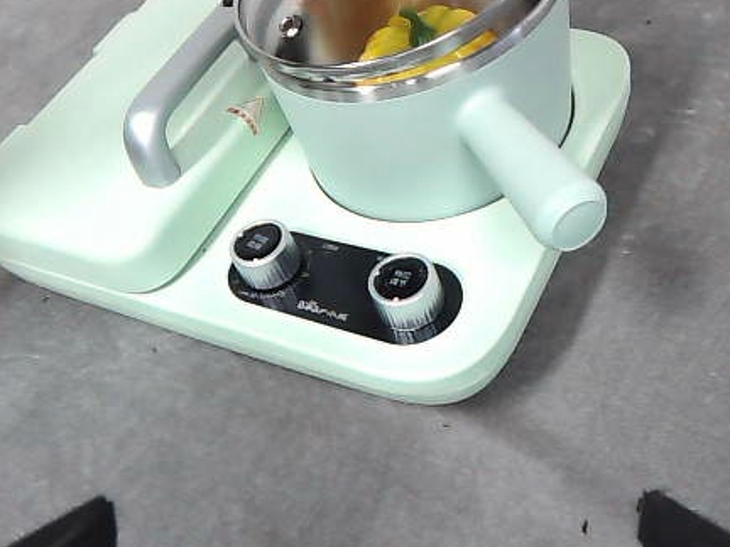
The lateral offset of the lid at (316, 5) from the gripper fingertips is 0.030 m left.
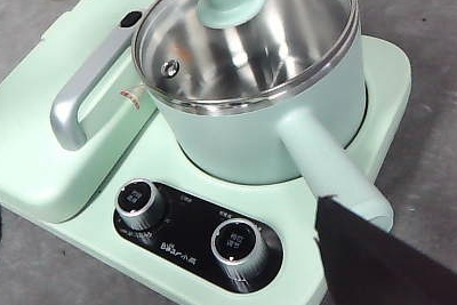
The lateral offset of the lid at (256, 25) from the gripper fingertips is 0.065 m right.
